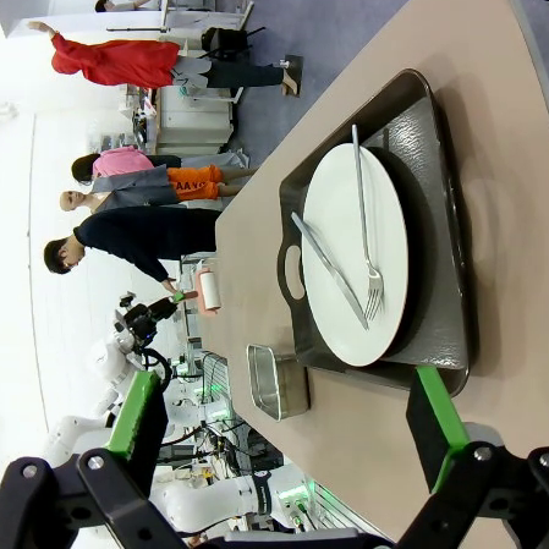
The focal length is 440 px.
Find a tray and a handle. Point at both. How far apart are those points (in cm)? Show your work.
Tray: pixel (400, 124), depth ≈ 42.9 cm
Handle: pixel (355, 130), depth ≈ 46.4 cm
Difference in the image plane ≈ 4.2 cm
Depth difference = 46.4 - 42.9 = 3.5 cm
Straight-line distance = √(difference in the image plane² + depth difference²) = √(4.2² + 3.5²) = 5.5 cm
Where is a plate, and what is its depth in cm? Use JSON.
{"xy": [333, 219], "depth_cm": 55.5}
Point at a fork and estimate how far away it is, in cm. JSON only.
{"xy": [375, 280], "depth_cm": 47.0}
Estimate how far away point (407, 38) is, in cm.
40.3
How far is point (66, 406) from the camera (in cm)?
434.3
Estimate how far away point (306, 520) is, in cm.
105.8
